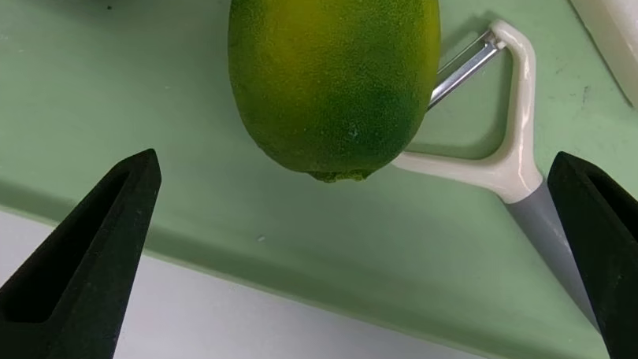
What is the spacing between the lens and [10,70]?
0.194 m

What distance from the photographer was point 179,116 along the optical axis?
0.199 meters

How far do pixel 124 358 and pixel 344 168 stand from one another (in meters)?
0.149

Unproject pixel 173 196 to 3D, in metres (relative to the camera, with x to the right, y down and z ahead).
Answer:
(-0.060, 0.007, 0.208)

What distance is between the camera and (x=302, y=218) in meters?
0.211

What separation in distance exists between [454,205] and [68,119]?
6.24 inches

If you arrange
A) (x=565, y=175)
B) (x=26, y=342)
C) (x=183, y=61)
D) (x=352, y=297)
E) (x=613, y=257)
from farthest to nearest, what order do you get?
1. (x=352, y=297)
2. (x=183, y=61)
3. (x=565, y=175)
4. (x=613, y=257)
5. (x=26, y=342)

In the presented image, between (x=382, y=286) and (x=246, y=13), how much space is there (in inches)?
5.10

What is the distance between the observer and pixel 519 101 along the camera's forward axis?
19.7 cm

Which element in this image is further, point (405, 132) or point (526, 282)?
point (526, 282)

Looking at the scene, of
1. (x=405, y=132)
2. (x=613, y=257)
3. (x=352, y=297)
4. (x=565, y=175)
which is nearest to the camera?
(x=613, y=257)

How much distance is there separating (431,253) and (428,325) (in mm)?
33

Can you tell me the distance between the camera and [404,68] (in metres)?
0.140

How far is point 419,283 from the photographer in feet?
0.719

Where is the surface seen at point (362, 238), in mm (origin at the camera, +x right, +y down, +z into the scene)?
(18, 25, 214)

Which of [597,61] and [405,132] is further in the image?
[597,61]

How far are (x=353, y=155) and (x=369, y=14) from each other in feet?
0.129

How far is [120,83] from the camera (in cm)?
19.6

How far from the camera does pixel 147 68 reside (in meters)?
0.194

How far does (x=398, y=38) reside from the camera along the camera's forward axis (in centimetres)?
13.7

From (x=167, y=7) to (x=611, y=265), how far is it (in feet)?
0.543

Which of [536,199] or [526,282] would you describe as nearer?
[536,199]

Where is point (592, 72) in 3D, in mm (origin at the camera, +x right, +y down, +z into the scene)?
(104, -41, 197)
